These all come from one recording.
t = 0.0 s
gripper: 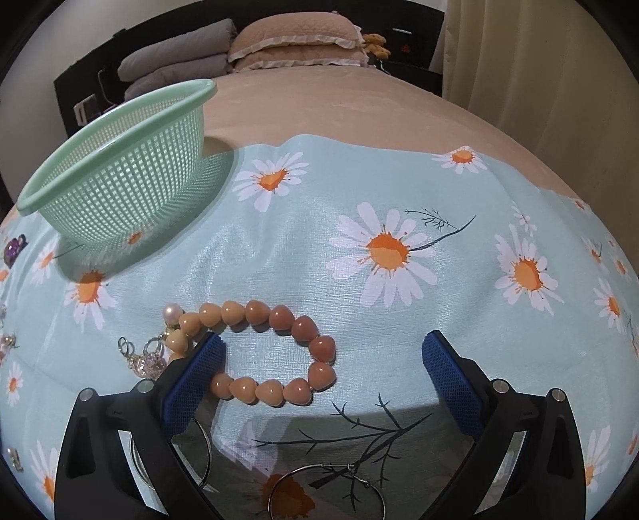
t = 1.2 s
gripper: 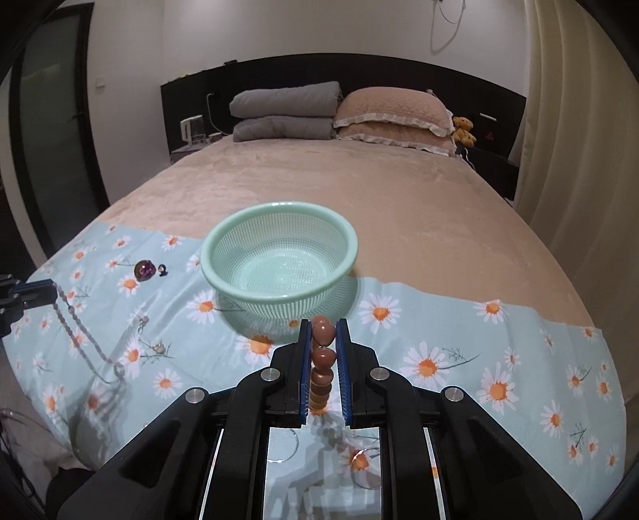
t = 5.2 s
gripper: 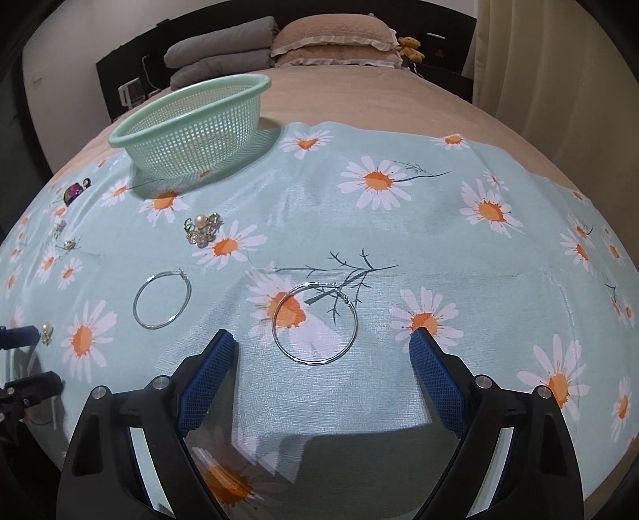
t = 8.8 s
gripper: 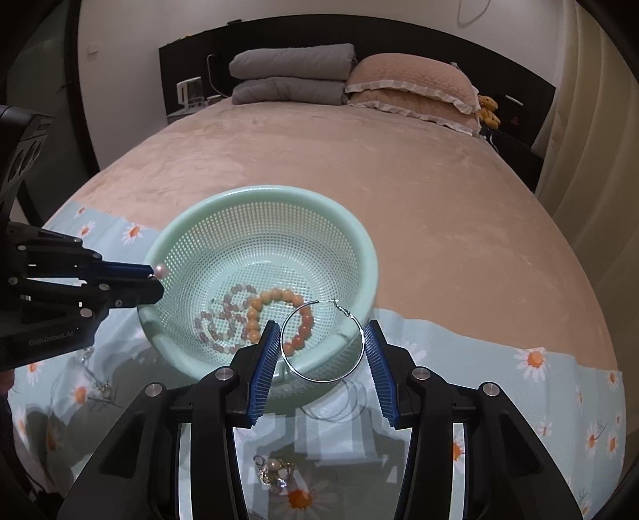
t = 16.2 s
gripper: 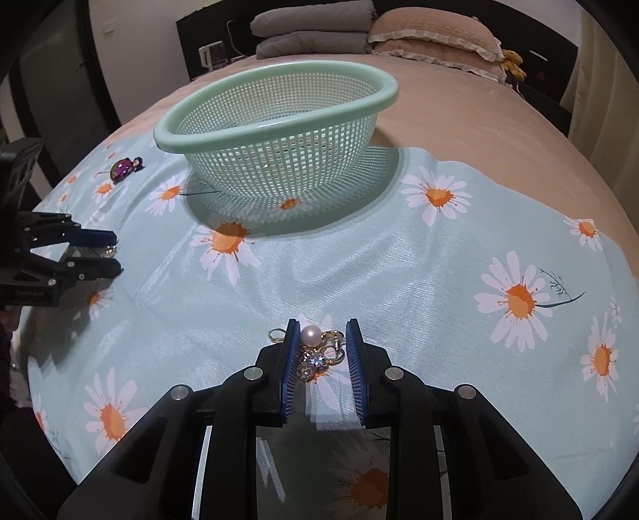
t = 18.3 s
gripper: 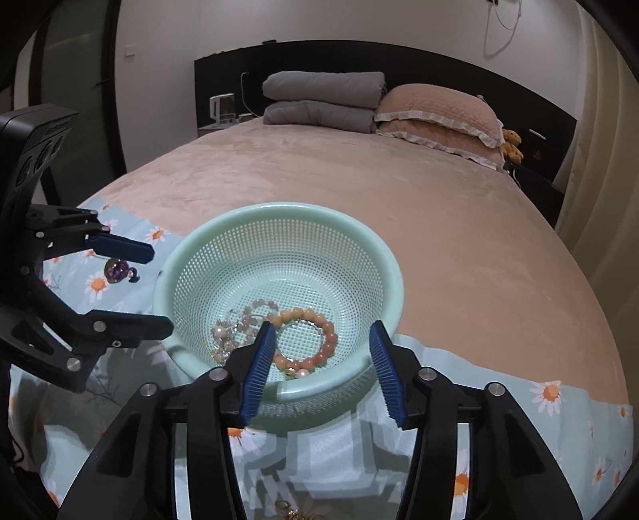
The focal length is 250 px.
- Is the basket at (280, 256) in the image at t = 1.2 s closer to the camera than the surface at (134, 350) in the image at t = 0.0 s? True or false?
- false
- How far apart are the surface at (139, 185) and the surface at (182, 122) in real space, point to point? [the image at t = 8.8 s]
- about 62.7 cm
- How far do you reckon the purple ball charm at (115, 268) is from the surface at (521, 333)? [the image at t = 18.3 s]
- about 56.0 cm
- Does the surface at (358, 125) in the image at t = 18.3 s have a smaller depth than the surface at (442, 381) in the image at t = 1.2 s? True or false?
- false
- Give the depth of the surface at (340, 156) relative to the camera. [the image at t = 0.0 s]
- about 18.5 cm
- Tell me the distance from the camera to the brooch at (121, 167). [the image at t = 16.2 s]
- about 25.3 cm
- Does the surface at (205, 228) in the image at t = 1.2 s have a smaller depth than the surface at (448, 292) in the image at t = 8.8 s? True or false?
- false
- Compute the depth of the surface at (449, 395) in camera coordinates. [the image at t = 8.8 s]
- about 6.2 cm
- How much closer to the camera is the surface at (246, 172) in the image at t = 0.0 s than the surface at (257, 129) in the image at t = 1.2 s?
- 104.7 cm
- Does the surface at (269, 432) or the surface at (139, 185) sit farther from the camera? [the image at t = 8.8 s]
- the surface at (139, 185)
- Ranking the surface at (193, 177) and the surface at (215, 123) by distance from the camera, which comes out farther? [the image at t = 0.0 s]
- the surface at (215, 123)
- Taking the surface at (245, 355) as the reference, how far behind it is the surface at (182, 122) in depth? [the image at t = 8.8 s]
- about 73.9 cm
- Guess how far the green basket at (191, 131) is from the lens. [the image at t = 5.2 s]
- about 17.6 cm
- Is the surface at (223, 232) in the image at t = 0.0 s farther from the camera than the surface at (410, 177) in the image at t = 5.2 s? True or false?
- false
